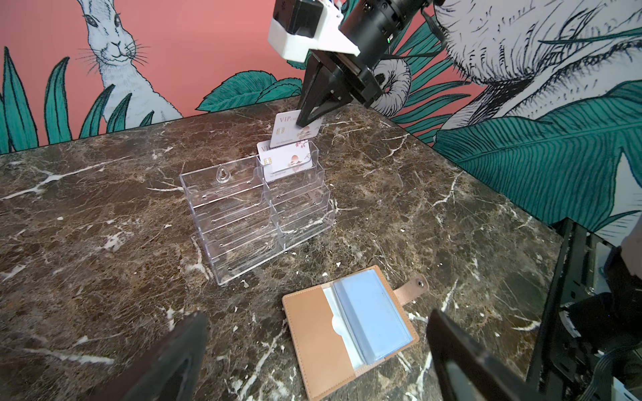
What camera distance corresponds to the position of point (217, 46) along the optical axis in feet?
1.670

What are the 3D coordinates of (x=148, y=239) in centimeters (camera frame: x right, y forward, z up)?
(-23.3, 31.7, -6.0)

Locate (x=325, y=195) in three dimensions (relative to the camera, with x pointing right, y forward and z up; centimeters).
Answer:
(2.0, 38.9, -0.4)

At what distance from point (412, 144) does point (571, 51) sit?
1.093 ft

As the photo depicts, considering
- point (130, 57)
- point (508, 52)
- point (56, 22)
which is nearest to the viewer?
point (56, 22)

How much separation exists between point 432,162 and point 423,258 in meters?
0.301

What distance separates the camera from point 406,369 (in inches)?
10.89

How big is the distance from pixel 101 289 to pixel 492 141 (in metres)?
0.835

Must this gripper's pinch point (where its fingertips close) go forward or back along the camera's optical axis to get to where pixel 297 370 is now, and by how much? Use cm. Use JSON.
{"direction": "forward", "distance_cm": 16.0}

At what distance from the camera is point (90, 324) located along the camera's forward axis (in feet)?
0.802

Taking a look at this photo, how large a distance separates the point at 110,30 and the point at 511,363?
2.572 ft

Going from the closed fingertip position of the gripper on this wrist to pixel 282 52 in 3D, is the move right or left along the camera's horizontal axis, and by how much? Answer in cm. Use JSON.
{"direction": "left", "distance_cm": 2.7}

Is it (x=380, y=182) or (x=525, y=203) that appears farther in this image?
(x=525, y=203)

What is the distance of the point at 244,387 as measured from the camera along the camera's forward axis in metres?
0.236

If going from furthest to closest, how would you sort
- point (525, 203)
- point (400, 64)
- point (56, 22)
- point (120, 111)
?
point (400, 64), point (525, 203), point (120, 111), point (56, 22)

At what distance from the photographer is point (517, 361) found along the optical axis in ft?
1.007

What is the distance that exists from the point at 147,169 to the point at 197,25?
0.296 metres

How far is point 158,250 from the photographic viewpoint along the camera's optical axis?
0.310 m

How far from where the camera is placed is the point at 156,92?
1.586 feet

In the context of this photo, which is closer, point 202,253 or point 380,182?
point 202,253

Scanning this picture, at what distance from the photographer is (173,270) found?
0.297m

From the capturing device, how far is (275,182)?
34.8 cm

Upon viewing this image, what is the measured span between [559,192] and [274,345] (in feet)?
2.332

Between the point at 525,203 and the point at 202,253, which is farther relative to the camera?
the point at 525,203

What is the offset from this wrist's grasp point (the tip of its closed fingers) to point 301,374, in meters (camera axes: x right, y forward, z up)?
(-0.013, 0.158, -0.138)

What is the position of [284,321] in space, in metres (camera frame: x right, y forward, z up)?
(-0.037, 0.284, -0.150)

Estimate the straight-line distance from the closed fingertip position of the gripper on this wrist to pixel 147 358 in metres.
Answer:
0.056
